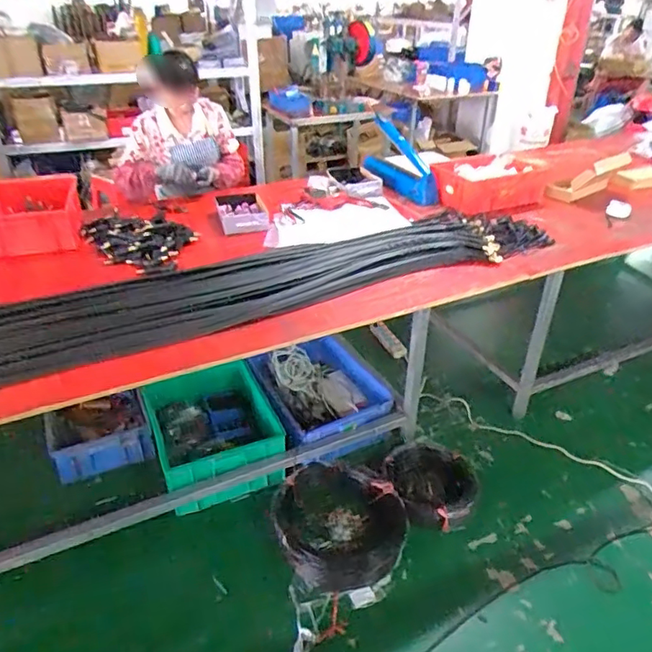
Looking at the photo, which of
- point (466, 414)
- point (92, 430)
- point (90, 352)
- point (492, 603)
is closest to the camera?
point (90, 352)

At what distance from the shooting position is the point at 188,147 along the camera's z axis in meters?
2.431

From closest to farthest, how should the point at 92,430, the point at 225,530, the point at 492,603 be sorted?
the point at 492,603, the point at 225,530, the point at 92,430

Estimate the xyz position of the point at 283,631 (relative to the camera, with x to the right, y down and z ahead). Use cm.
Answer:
(-11.5, 83.3, 145.1)

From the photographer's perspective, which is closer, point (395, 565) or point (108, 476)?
point (395, 565)

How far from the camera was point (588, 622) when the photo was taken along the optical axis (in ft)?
4.853

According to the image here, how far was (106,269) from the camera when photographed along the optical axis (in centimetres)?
181.0

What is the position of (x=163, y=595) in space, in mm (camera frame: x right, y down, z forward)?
(-465, 772, 1526)

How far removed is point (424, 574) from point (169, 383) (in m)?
1.161

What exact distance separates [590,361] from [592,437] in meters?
0.320

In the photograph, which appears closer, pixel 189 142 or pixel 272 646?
pixel 272 646

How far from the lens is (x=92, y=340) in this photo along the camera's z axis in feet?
4.496

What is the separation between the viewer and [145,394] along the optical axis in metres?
2.088

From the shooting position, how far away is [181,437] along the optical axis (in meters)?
1.997

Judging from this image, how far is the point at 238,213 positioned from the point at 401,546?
4.381 ft

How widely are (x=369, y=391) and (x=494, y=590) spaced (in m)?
0.914

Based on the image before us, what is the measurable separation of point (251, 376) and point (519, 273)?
105.1 centimetres

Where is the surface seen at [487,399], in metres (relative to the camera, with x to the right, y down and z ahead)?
(0.683, 0.309, 2.252)

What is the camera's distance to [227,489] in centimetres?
176.5

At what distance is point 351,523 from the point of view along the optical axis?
1725mm

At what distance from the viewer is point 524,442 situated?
6.898 ft

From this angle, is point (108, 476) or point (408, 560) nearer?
point (408, 560)

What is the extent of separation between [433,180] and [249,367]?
106.4cm
